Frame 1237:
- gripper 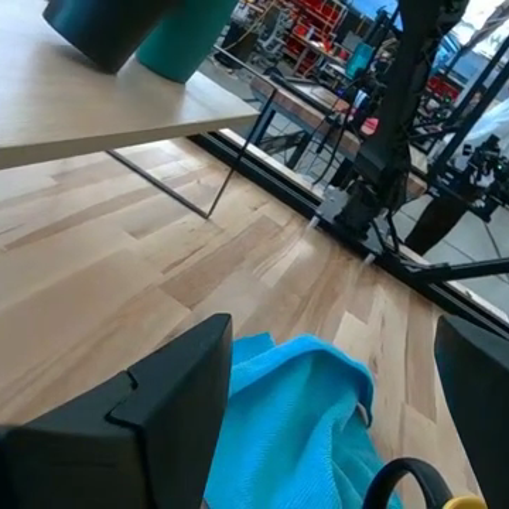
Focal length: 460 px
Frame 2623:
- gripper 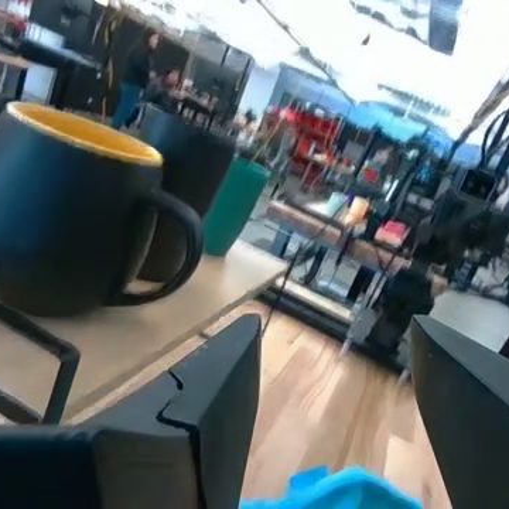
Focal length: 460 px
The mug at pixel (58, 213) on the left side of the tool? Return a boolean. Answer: True
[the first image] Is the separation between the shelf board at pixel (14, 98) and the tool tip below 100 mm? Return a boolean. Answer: False
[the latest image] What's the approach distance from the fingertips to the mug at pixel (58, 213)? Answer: 139 mm
